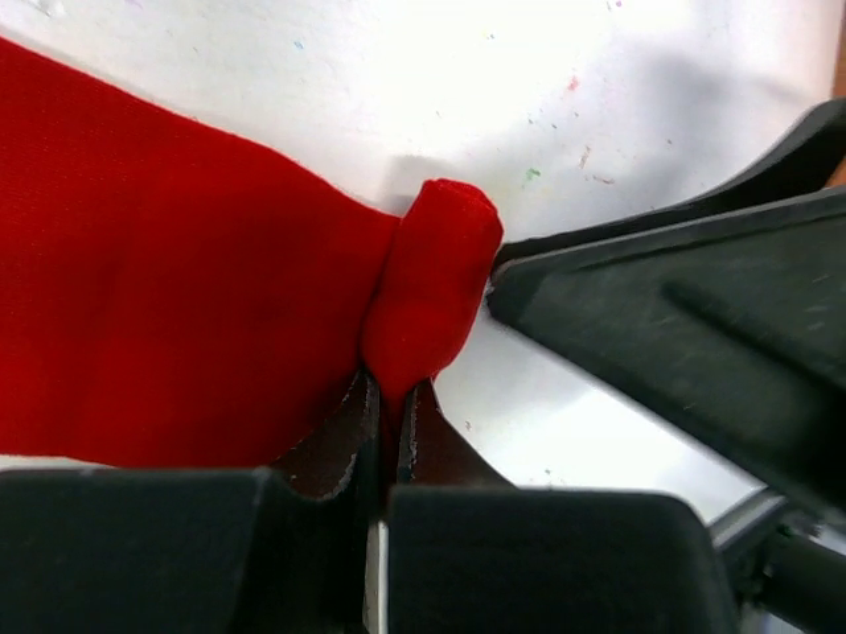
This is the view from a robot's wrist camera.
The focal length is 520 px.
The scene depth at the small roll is 5 inches.
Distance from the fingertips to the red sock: 3 inches.
